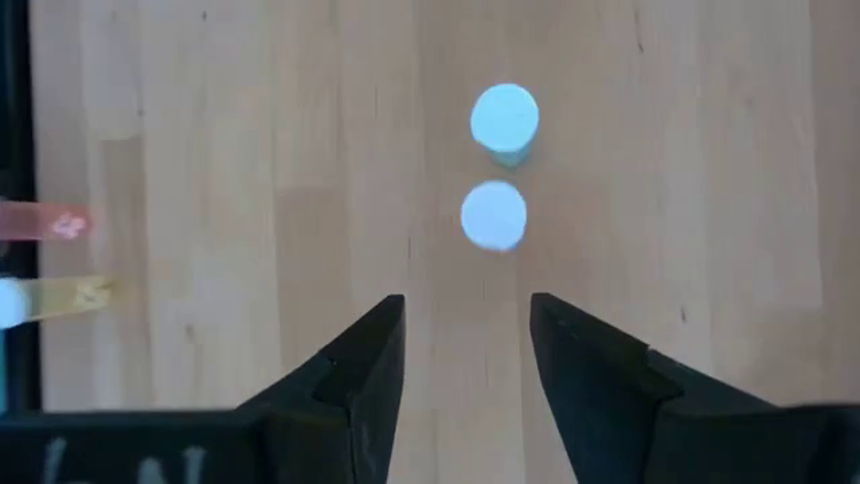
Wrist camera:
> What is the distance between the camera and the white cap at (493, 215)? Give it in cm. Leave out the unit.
16.8
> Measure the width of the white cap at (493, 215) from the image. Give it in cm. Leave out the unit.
2.5
